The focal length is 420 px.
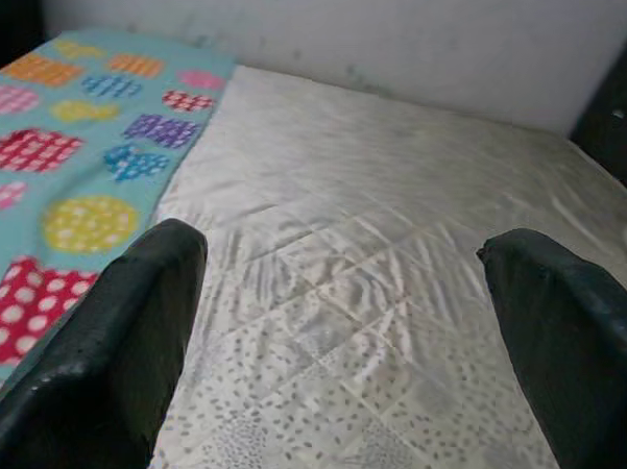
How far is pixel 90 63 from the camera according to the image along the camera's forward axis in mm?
1071

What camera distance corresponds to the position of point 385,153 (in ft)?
3.543

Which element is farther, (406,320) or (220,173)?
(220,173)

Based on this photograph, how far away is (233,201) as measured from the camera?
0.767 meters

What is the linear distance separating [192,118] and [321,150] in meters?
0.310

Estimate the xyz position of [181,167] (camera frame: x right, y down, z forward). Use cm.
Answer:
(-25.4, -12.9, 81.4)

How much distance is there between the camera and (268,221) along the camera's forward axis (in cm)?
74.4

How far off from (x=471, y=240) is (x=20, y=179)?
803mm

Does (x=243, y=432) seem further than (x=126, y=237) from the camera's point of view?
No

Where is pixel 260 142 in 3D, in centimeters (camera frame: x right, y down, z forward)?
(-12.2, -21.2, 97.3)

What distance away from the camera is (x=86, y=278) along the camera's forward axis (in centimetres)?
55.7

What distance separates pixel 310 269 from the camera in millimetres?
671

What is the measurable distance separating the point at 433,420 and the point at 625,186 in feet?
3.862

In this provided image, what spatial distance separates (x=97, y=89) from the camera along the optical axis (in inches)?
38.36

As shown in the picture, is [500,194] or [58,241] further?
[500,194]

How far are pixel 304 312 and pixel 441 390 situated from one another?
204mm

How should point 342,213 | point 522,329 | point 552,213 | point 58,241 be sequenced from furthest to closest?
point 552,213 → point 342,213 → point 58,241 → point 522,329

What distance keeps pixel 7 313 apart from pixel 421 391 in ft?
1.633

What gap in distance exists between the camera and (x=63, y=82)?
3.157 feet

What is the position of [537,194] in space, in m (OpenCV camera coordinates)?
(0.586, -0.105, 1.111)

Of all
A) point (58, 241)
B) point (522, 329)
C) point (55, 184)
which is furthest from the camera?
point (55, 184)

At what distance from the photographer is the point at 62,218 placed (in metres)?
0.630

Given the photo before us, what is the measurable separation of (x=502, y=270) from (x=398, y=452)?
440 millimetres
